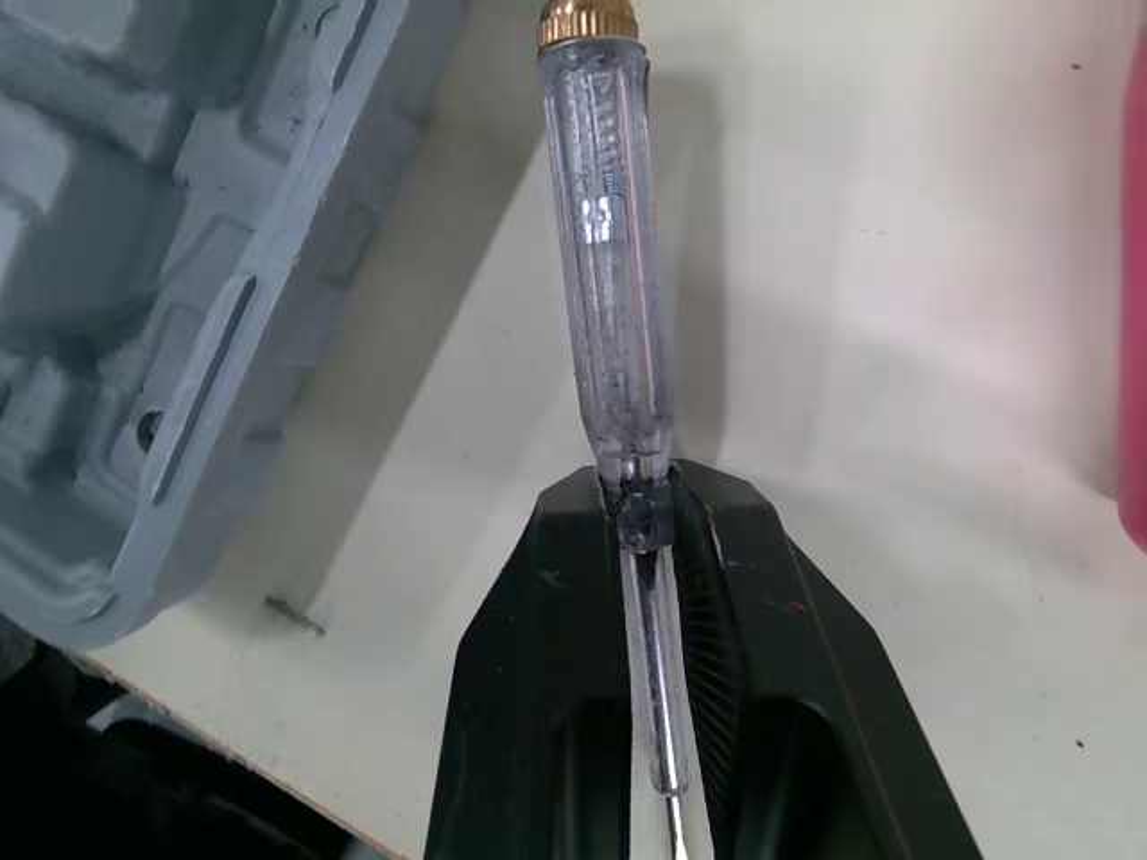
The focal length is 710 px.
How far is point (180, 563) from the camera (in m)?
0.101
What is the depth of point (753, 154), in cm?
9.3
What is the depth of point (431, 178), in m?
0.099
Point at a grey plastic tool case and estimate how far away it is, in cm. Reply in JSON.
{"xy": [205, 153], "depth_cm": 11.1}
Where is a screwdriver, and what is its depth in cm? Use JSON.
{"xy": [592, 54], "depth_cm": 8.4}
